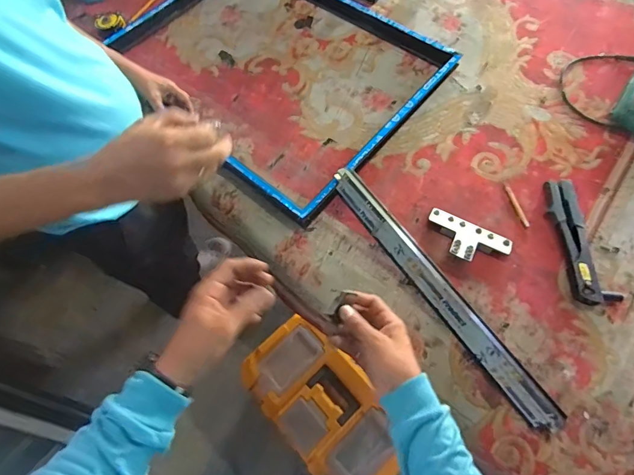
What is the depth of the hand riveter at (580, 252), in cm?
75.7
